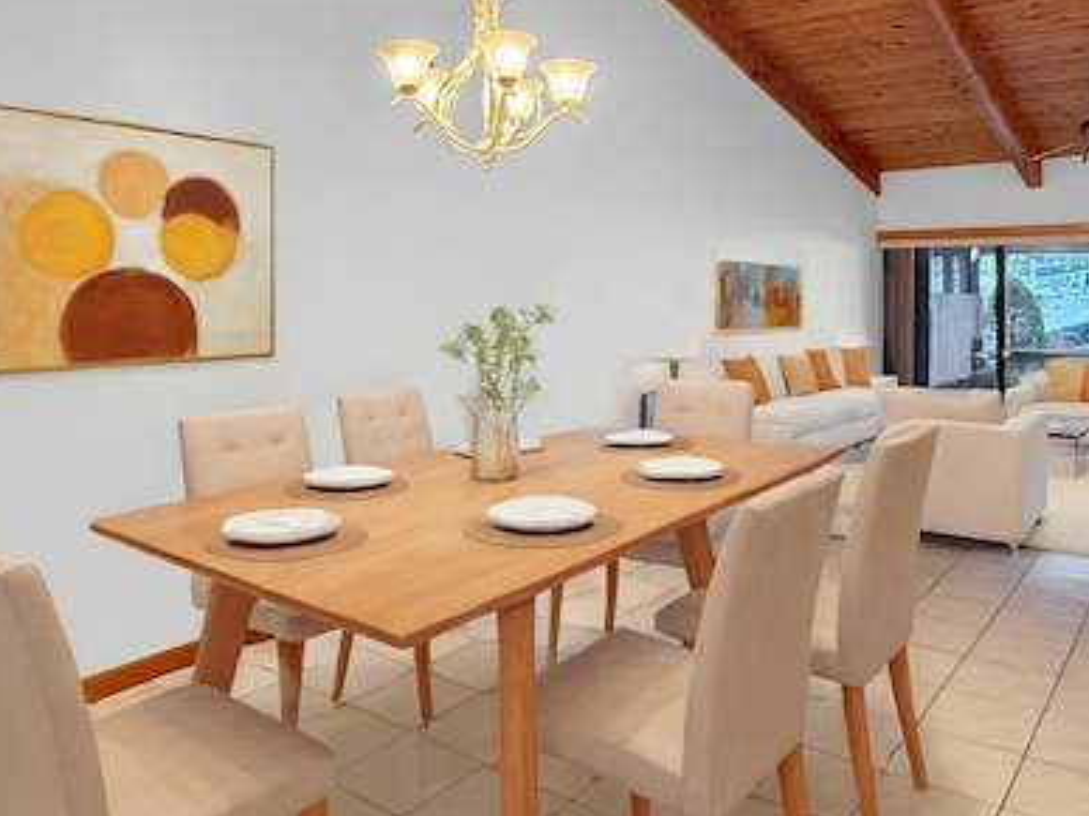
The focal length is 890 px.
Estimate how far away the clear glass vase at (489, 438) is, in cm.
237.5
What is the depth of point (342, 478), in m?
2.293
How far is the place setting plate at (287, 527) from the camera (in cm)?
181.7
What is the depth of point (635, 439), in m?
2.906
